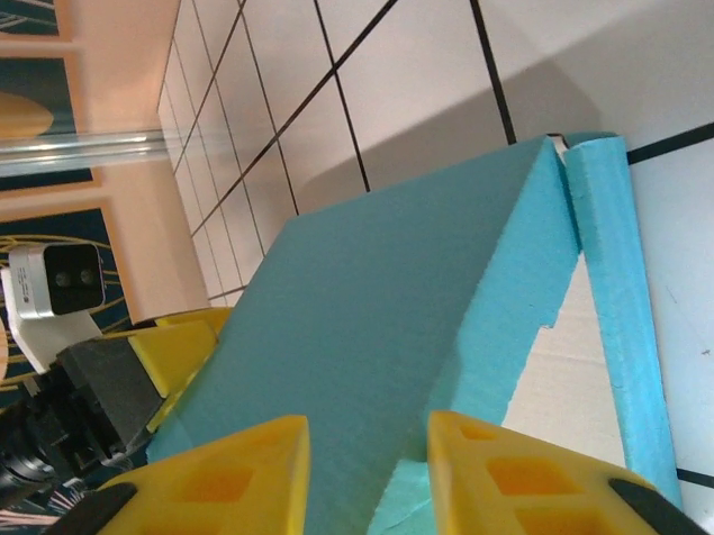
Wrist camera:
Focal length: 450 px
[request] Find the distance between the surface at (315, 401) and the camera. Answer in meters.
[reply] ~0.124 meters
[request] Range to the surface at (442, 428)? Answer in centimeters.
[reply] ~8.0 centimeters
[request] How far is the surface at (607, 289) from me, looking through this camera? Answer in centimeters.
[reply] ~12.4 centimeters
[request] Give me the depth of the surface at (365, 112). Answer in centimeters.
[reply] ~23.4 centimeters
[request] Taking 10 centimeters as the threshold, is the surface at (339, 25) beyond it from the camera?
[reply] Yes
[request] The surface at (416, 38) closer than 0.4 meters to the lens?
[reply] Yes
